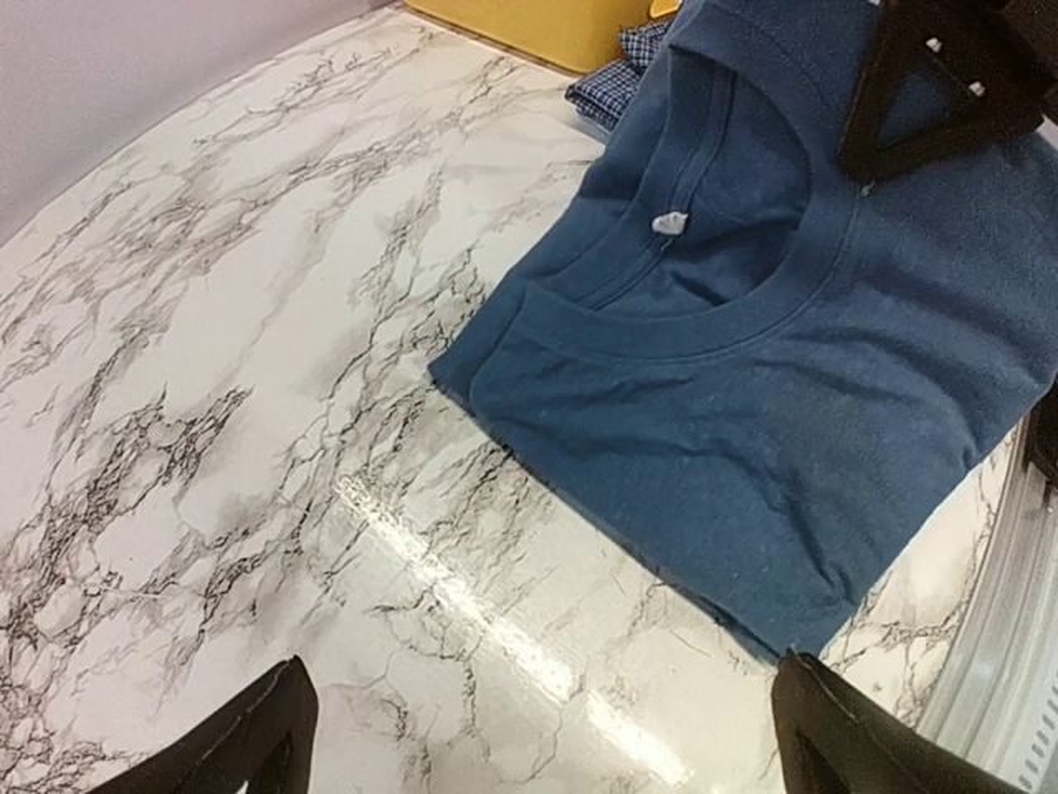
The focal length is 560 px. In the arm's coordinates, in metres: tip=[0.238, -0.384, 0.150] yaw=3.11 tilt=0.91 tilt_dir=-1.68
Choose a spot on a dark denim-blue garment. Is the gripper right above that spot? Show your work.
Dark denim-blue garment: at (757, 376)
Where the gripper would land: (514, 684)
Gap right in the picture: about 0.105 m
Gap up in the picture: about 0.123 m
Picture right, in the arm's axes = (cos(yaw), sin(yaw)) = (cos(3.11), sin(3.11)) = (-1.000, 0.032)
Picture up, in the arm's axes = (-sin(yaw), cos(yaw)) = (-0.032, -1.000)
Move = gap right * picture right + gap up * picture up = 0.105 * (-1.000, 0.032) + 0.123 * (-0.032, -1.000) = (-0.109, -0.120) m
Goal = tip + move = (0.238, -0.384) + (-0.109, -0.120) = (0.129, -0.504) m
Length of the move = sqrt((-0.109)^2 + (-0.120)^2) = 0.162 m
Lined up (within 0.02 m)? 0.162 >= 0.02, so no
